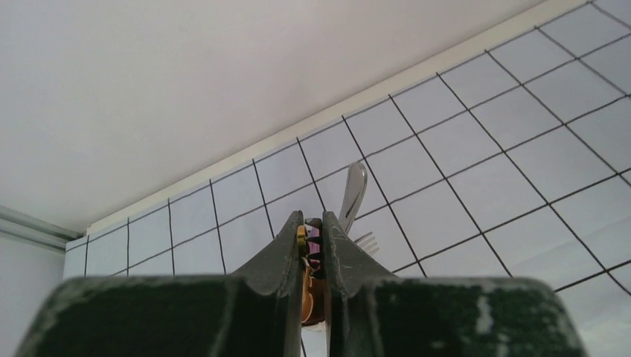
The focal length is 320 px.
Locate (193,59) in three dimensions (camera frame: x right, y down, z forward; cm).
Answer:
(-15.7, -15.2, 40.2)

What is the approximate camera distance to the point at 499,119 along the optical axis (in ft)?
1.422

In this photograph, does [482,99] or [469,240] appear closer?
[469,240]

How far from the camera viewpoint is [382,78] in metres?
0.530

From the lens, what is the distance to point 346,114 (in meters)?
0.515

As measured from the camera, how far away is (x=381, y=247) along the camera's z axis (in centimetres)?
40.0

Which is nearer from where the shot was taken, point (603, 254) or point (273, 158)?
point (603, 254)

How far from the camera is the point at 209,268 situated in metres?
0.460

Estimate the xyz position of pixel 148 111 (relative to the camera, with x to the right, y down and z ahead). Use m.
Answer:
(-0.233, -0.094, 0.438)

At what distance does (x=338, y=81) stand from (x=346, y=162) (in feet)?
0.436

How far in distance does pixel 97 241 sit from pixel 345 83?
1.655ft

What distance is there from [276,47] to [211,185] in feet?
0.813

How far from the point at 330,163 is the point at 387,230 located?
13.6 cm

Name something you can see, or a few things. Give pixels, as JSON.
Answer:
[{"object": "fork", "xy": [356, 194]}]

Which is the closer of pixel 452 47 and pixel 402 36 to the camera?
pixel 402 36

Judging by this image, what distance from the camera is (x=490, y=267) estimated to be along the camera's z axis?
353mm

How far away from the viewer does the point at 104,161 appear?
1.577 ft

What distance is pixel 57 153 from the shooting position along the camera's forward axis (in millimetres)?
443
